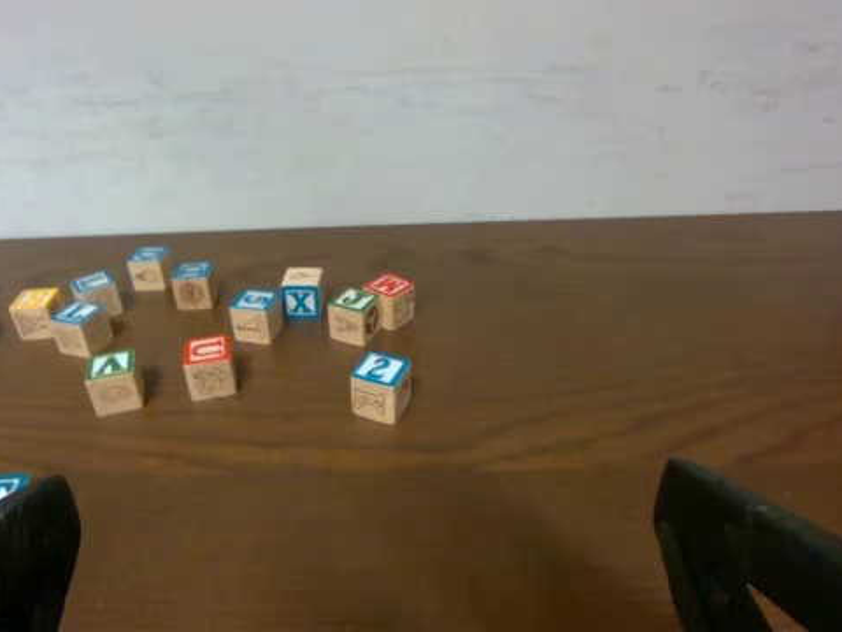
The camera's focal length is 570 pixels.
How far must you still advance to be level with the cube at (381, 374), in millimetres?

Approx. 227 millimetres.

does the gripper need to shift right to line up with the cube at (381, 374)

Yes.

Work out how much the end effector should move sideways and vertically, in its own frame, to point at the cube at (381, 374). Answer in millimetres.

Right: 15 millimetres, then down: 106 millimetres.

